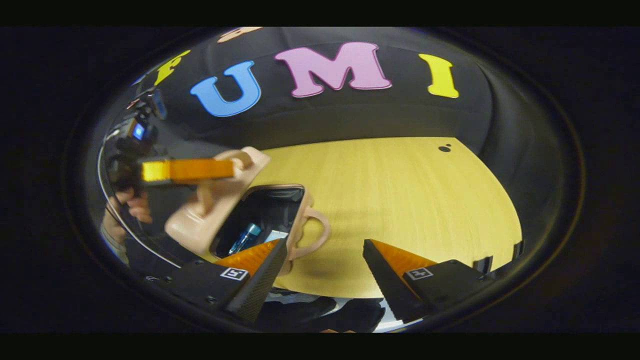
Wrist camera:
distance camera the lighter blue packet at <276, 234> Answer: approximately 14.5 in
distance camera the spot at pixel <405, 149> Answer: approximately 19.0 in
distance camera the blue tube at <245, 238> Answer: approximately 13.7 in
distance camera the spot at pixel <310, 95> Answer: approximately 17.8 in
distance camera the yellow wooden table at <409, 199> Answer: approximately 13.1 in
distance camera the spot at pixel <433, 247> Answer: approximately 9.0 in
